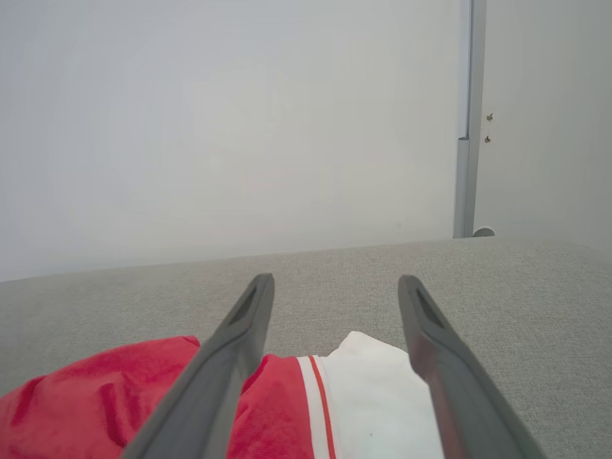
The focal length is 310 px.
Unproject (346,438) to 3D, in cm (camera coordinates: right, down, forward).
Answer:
(2.5, 13.2, 19.6)

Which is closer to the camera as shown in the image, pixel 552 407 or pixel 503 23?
pixel 552 407

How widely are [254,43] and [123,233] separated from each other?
41.9 centimetres

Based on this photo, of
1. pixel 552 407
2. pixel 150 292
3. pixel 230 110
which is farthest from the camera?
pixel 230 110

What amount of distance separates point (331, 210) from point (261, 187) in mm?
129

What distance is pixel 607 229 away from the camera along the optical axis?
569 millimetres

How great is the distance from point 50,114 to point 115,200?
6.62 inches

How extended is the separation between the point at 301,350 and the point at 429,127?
1.319 ft

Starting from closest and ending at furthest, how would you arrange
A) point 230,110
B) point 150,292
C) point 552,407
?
point 552,407, point 150,292, point 230,110

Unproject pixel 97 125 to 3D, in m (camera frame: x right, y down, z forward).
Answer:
(-0.344, -0.172, 0.539)

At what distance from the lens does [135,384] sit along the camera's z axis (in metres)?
0.23

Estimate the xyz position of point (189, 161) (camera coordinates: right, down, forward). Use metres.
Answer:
(-0.197, -0.116, 0.551)

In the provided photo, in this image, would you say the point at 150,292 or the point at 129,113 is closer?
the point at 150,292

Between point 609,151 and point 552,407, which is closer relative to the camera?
point 552,407

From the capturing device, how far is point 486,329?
0.25 meters

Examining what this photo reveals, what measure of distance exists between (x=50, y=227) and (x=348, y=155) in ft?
1.91

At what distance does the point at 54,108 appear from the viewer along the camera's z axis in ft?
1.75

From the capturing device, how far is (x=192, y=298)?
14.58 inches

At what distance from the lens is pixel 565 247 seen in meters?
0.35

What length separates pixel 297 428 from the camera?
0.640 feet

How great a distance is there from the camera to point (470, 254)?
360 millimetres

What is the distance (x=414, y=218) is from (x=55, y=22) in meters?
0.64

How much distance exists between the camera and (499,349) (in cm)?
23.5
